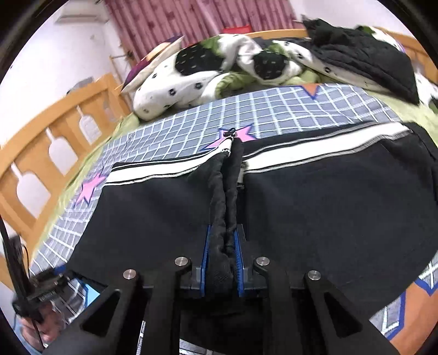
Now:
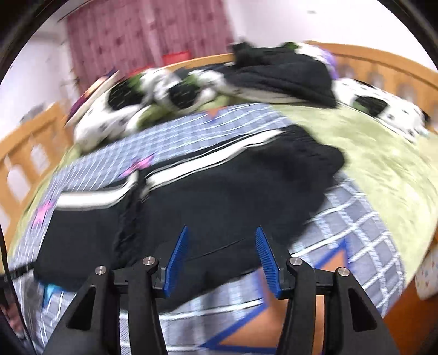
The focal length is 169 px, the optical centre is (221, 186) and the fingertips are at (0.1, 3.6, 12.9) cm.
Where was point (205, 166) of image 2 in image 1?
[339, 152]
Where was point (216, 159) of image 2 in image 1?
[347, 145]
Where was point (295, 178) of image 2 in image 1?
[430, 188]
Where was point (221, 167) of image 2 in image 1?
[356, 156]
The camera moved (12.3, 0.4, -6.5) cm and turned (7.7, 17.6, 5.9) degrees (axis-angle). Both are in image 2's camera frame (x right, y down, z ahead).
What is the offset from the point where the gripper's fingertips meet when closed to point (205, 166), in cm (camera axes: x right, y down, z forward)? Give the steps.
Same point in image 1: (339, 152)
Lens distortion: too large to triangulate
Estimated depth: about 30.4 cm
Right of the camera: about -3.0 cm
Down from the camera: about -3.5 cm
Offset = (right, down, depth) - fingertips = (-3.0, -3.5, 30.4) - (0.1, 3.6, 12.9) = (-3.1, -7.1, 17.5) cm
Between the fingers? no
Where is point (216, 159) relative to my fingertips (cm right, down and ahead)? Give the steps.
Same point in image 1: (347, 145)
Lens distortion: too large to triangulate
Estimated depth: about 31.2 cm
Right of the camera = (x - centre x) * depth / focal length = (216 - 221) * 31.2 / 169 = -0.9 cm
Down from the camera = (y - centre y) * depth / focal length = (159 - 186) * 31.2 / 169 = -5.0 cm
Offset = (right, down, depth) - fingertips = (-0.9, -5.0, 31.2) - (0.1, 3.6, 12.9) = (-1.0, -8.6, 18.3) cm
Between the fingers? no
